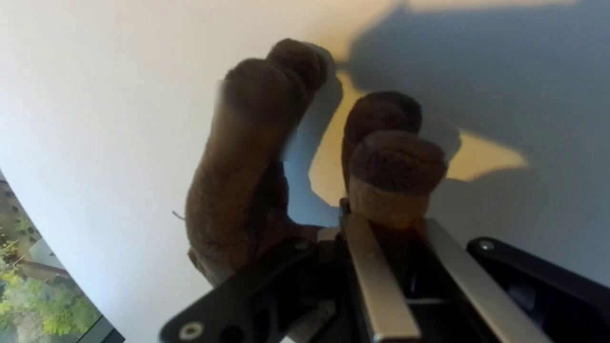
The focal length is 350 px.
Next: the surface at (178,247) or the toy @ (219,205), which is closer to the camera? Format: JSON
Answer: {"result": "toy @ (219,205)"}
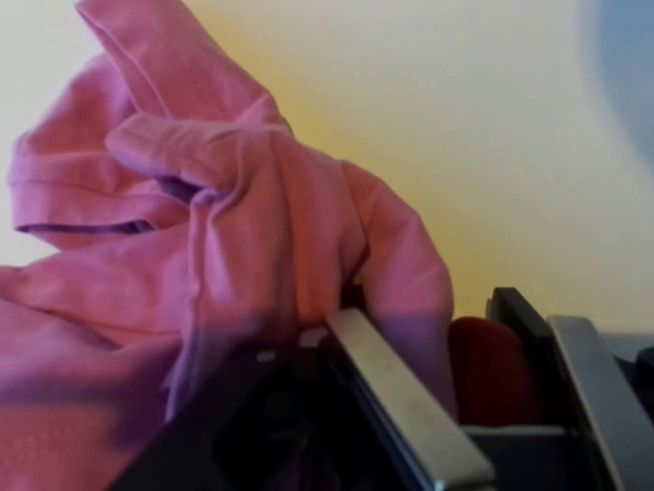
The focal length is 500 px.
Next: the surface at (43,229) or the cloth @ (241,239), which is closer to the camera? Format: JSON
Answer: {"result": "cloth @ (241,239)"}
